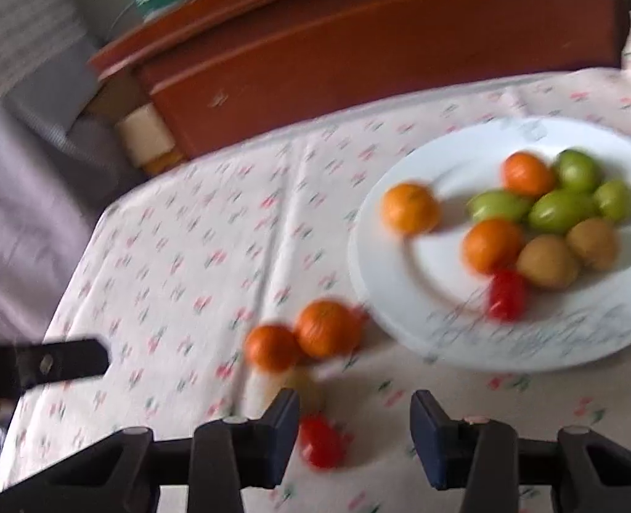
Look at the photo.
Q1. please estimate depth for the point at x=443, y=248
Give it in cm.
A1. Approximately 25.8 centimeters

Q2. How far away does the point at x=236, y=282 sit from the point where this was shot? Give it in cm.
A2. Approximately 31.7 centimeters

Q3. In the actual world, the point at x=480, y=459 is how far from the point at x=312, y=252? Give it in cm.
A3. Approximately 23.7 centimeters

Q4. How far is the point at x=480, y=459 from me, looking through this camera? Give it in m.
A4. Approximately 0.074 meters

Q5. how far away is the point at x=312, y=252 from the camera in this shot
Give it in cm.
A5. Approximately 30.5 centimeters

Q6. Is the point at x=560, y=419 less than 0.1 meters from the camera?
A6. No

